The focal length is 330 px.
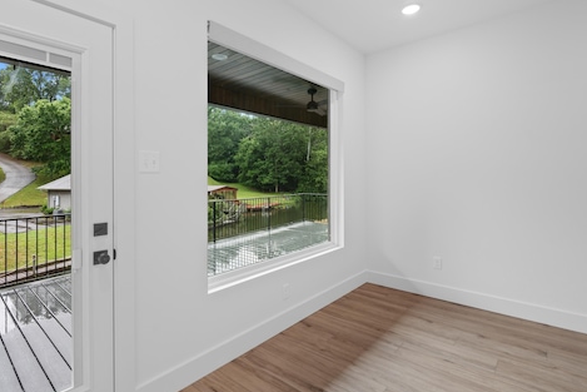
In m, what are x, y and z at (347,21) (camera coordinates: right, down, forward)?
(0.49, -1.64, 3.03)

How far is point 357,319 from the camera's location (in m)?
3.00

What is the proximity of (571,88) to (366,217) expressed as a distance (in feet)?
7.00

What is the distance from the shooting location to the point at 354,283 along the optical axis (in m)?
3.77

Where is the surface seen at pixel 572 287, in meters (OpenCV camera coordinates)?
(2.27, 0.74, 2.97)

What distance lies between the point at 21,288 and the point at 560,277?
3799mm

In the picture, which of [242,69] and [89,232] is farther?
[242,69]

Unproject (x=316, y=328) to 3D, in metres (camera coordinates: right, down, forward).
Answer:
(0.17, 1.09, 2.80)

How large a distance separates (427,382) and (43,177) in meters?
2.43

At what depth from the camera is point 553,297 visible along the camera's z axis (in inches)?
120

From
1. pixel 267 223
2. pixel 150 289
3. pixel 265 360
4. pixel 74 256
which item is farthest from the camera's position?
pixel 267 223

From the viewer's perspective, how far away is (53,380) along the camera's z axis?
4.79ft

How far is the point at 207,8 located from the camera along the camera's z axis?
1.97m

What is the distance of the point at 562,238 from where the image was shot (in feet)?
9.78

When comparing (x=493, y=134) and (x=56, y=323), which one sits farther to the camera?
(x=493, y=134)

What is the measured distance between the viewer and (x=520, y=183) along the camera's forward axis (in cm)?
312

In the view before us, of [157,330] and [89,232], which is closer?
[89,232]

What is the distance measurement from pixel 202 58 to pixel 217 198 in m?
0.98

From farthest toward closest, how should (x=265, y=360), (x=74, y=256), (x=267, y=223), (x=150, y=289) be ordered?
(x=267, y=223)
(x=265, y=360)
(x=150, y=289)
(x=74, y=256)

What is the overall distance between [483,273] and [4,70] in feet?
12.7

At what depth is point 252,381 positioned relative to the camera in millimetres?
2073

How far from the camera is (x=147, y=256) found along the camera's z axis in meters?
1.73

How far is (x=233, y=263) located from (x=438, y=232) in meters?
2.22
